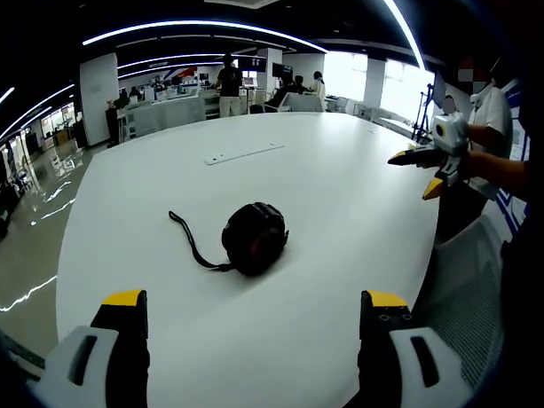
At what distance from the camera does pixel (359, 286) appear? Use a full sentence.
From the viewpoint of this photo, pixel (359, 286) is 0.8 ft away.

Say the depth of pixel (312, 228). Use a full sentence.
From where the picture was taken, pixel (312, 228) is about 1.1 ft away.

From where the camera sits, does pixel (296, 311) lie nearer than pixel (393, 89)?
yep

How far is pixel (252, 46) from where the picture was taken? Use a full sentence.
The z-distance from the camera to pixel (252, 46) is 16.8 ft.

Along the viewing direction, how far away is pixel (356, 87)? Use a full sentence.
The camera is separated from pixel (356, 87) by 15.2 ft.

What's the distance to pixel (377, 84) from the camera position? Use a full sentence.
Along the camera's viewing axis, pixel (377, 84) is 13.3 ft out.

